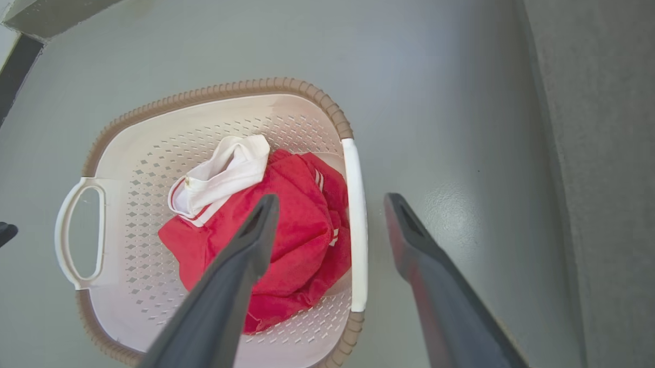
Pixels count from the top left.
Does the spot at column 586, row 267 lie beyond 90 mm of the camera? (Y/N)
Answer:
Y.
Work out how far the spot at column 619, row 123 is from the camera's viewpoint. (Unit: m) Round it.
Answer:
Looks like 0.11 m.
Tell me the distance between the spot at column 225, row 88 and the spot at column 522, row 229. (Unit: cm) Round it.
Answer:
Roughly 31 cm in a straight line.
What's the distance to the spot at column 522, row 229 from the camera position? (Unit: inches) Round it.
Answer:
Maybe 10 in.
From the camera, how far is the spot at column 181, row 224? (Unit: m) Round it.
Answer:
It's about 0.29 m away.
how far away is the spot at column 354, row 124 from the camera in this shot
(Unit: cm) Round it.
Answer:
33 cm from the camera.
